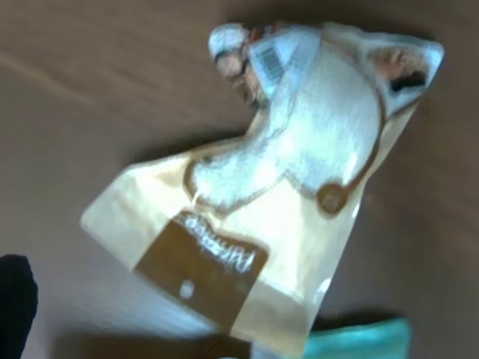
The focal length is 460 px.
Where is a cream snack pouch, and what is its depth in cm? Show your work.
Pixel: (223, 218)
Edge pixels: (182, 304), (315, 27)
Apparent span = sqrt((315 - 182)^2 + (304 - 27)^2) = 307 px
Actual span ≈ 18.8 cm
Depth = focal length * actual span / apparent span = 460 * 18.8 / 307 = 28.2 cm
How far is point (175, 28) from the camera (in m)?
0.33
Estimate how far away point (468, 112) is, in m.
0.32
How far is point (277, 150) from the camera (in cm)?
29.2
